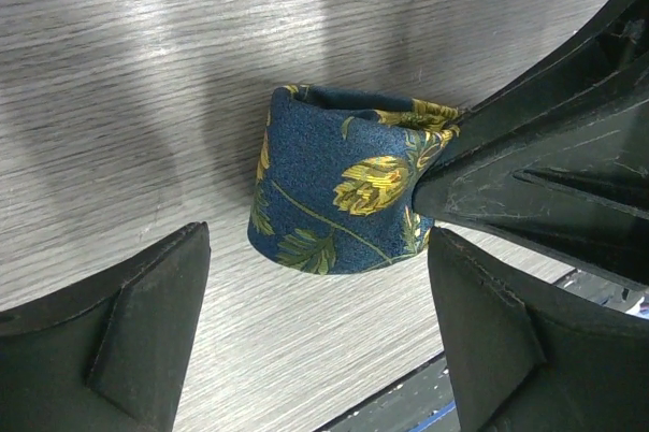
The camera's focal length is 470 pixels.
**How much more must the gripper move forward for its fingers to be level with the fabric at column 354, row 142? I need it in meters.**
0.010 m forward.

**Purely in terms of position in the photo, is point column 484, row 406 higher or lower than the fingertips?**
In the photo, point column 484, row 406 appears lower than the fingertips.

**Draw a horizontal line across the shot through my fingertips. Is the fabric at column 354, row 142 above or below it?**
The fabric at column 354, row 142 appears above the fingertips in the shot.

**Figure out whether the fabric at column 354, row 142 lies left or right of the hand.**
I'd say right.

